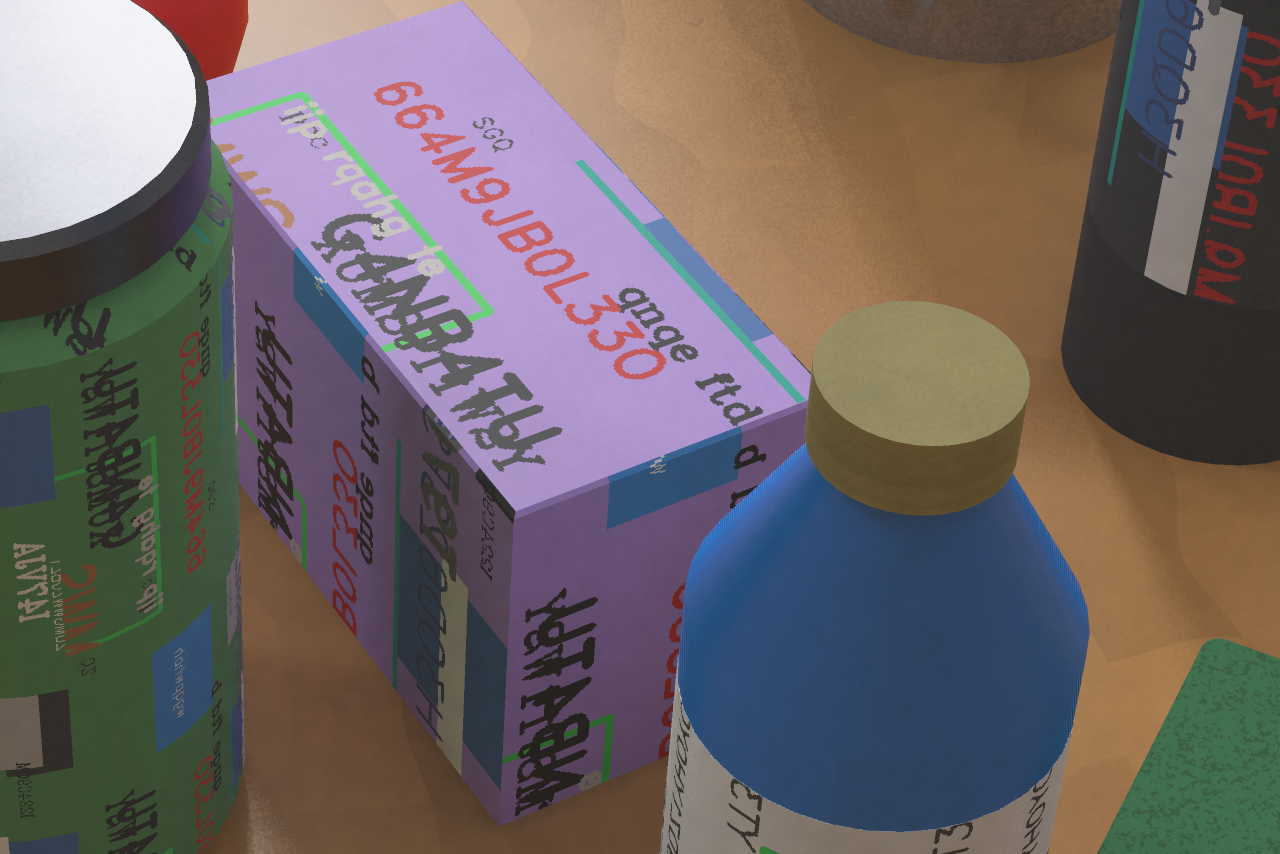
The camera sees the box near (486, 394) at a depth of 62.2 cm.
Comparing pixel (243, 254) with pixel (34, 86), the nearer to the camera is pixel (34, 86).
Going straight from the bottle near (882, 618) to the box near (486, 394) covers 12.1 cm.
Seen from the camera, pixel (558, 535) lies at a depth of 61.1 cm.
